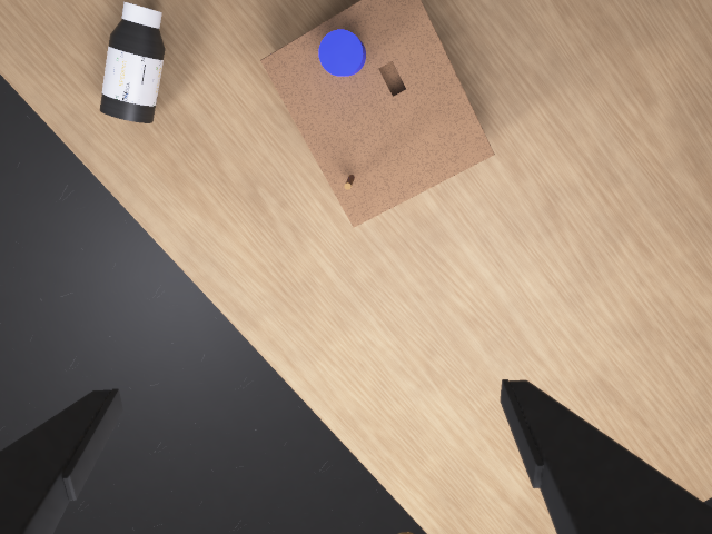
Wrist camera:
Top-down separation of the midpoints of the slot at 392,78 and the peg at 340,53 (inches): 1.5
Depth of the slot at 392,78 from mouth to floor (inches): 0.5
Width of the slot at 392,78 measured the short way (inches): 0.5
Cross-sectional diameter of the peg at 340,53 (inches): 1.2
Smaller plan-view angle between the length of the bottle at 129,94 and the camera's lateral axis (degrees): 75
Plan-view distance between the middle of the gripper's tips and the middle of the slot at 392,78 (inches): 2.8
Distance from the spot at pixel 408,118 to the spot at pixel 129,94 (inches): 9.2
